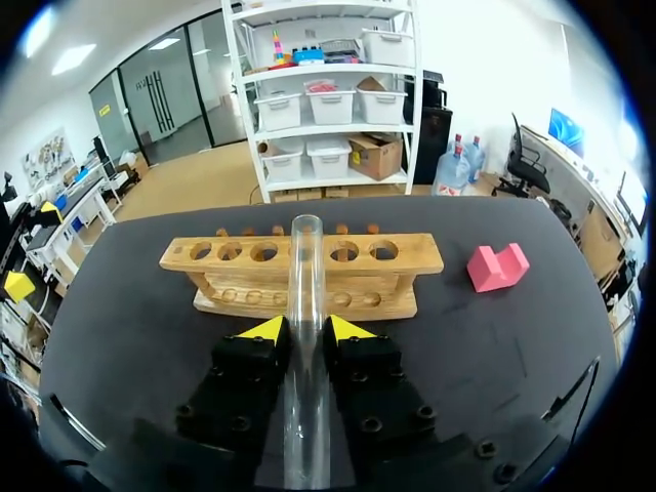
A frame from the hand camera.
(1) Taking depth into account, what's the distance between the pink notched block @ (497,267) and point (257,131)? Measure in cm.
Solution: 149.5
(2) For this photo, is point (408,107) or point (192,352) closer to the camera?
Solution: point (192,352)
